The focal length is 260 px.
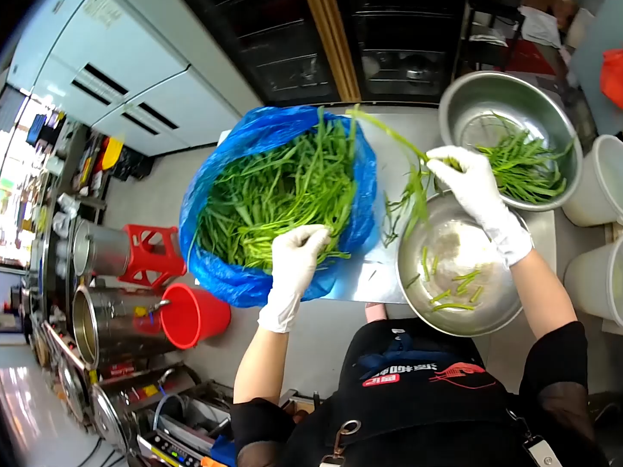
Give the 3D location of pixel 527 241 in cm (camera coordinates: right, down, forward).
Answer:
(26.8, 0.5, 25.0)

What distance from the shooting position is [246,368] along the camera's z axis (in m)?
0.347

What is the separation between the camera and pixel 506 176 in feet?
1.542

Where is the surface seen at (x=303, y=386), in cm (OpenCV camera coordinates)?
(-8.0, 88.1, 135.1)

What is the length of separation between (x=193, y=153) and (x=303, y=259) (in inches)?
78.14

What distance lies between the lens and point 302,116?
0.521 metres

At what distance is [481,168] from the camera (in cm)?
26.6

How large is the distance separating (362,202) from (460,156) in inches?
9.42

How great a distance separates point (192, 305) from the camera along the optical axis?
1.246 metres

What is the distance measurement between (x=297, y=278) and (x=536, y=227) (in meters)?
0.596

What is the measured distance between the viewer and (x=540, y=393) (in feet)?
0.573

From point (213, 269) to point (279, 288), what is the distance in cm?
21.8

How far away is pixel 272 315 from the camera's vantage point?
1.137 ft

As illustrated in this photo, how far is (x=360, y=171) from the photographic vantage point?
1.660 ft

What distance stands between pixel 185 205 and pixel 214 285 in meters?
0.166

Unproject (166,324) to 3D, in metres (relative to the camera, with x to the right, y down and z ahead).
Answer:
(-0.867, 0.494, 1.304)

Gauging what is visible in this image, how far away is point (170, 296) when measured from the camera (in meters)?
1.289

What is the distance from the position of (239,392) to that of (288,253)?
22.7cm
